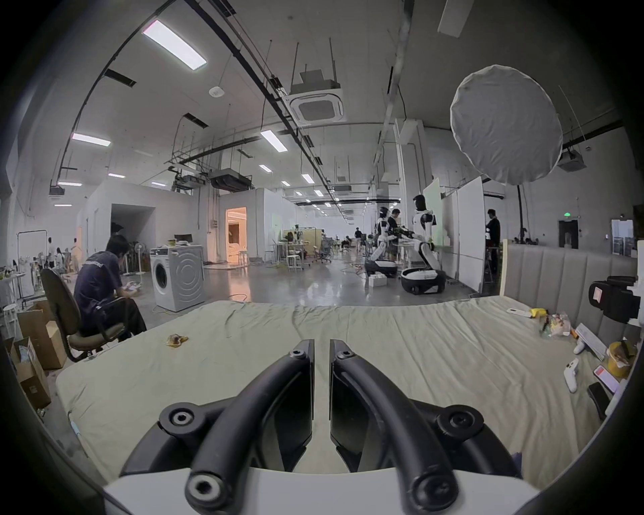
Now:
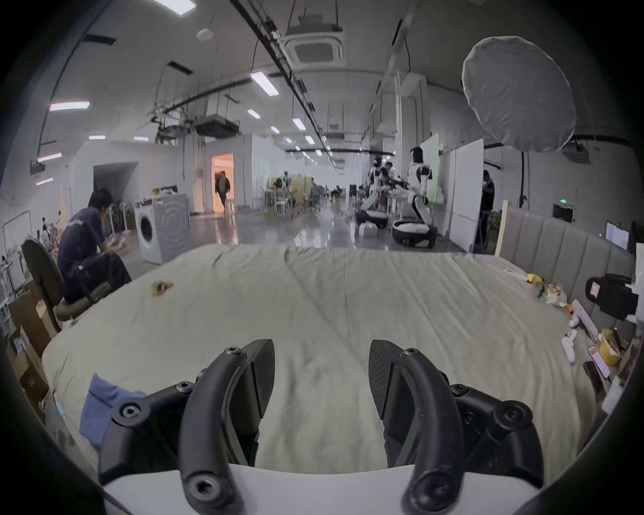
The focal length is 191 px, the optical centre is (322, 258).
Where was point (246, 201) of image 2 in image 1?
[258, 254]
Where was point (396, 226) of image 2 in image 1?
[405, 275]
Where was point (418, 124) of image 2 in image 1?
[419, 169]
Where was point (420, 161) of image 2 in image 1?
[422, 209]
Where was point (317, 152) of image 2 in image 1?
[326, 204]
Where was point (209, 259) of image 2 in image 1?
[221, 316]
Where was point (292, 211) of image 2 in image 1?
[304, 264]
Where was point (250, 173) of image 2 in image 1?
[262, 226]
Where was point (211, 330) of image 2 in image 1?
[223, 383]
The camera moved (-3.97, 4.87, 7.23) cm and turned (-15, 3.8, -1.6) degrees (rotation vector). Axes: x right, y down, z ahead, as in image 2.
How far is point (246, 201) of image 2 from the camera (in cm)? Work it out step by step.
Same point in image 1: (258, 254)
Lens distortion: small
Corrected for the turn = (258, 254) rotated by (15, -3.8, 1.6) degrees = (241, 200)
Parallax in x = 241 − 246 = -5 px, too small to triangulate
Depth ≈ 641.6 cm
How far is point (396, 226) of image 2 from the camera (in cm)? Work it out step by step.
Same point in image 1: (405, 275)
Lens distortion: small
Corrected for the turn = (405, 275) rotated by (15, -3.8, 1.6) degrees = (391, 227)
Parallax in x = 391 − 396 = -5 px, too small to triangulate
Depth ≈ 285.8 cm
